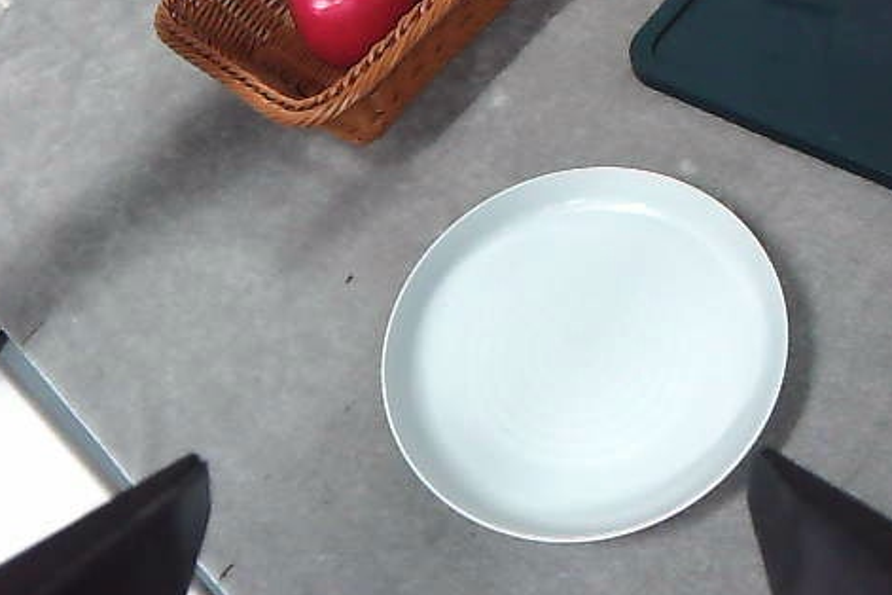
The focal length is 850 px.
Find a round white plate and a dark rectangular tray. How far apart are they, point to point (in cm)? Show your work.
Round white plate: pixel (586, 351), depth ≈ 39.6 cm
Dark rectangular tray: pixel (881, 50), depth ≈ 42.6 cm
Offset across the image ≈ 21.0 cm
Depth offset = 42.6 − 39.6 = 3.0 cm
Distance = √(offset across the image² + depth offset²) = √(21.0² + 3.0²) = 21.2 cm
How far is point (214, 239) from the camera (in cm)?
52.0
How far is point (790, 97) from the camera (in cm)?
42.8
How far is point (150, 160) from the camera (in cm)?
57.9
